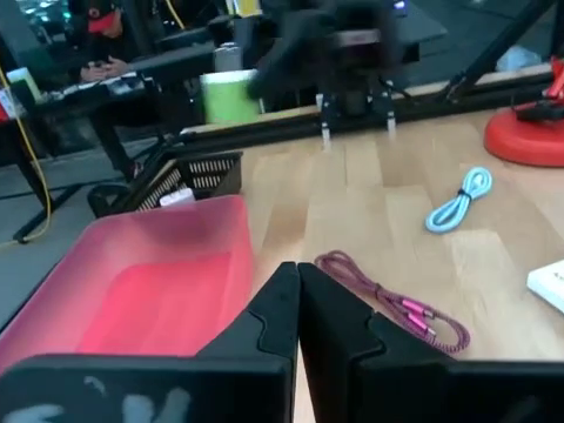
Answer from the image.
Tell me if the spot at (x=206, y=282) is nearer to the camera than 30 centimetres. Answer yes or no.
No.

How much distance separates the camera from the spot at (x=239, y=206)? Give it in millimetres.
Approximately 404 millimetres.

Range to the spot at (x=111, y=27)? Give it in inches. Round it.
Approximately 93 inches.

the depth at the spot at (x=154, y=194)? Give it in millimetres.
Approximately 509 millimetres.

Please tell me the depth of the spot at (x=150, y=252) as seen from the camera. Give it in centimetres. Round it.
Approximately 44 centimetres.

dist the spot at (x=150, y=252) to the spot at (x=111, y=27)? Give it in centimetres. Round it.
Approximately 246 centimetres.

